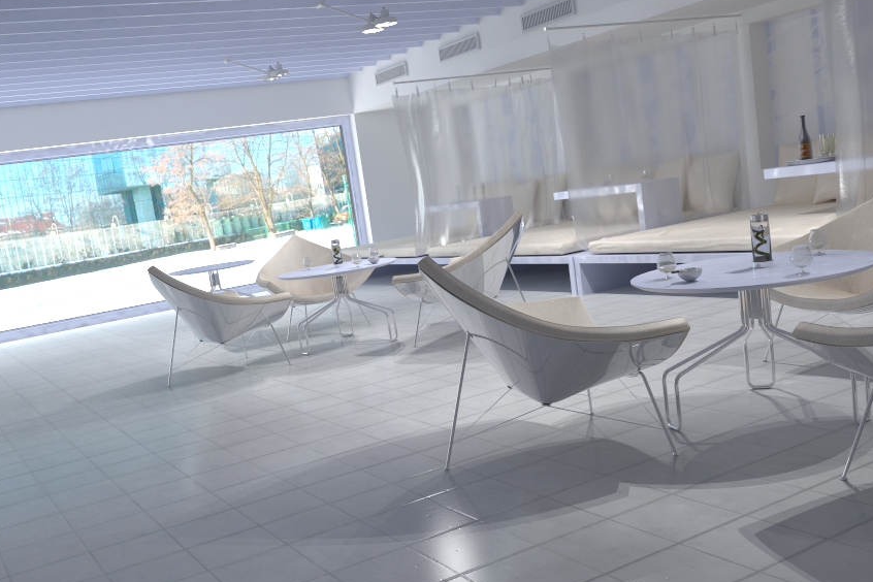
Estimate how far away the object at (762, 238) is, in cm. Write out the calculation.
Endpoints: (758, 212), (762, 263)
Physical size ≈ 17.9 cm
Size in pixels = √((762 - 758)² + (263 - 212)²) = 51 px
Focal length ≈ 920 px
Distance = focal length × physical size / size in pixels = 920 × 17.9 / 51 = 322.9 cm
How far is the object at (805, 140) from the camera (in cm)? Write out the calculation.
Endpoints: (803, 114), (806, 159)
Physical size ≈ 30.2 cm
Size in pixels = √((806 - 803)² + (159 - 114)²) = 45 px
Distance = focal length × physical size / size in pixels = 920 × 30.2 / 45 = 617.4 cm
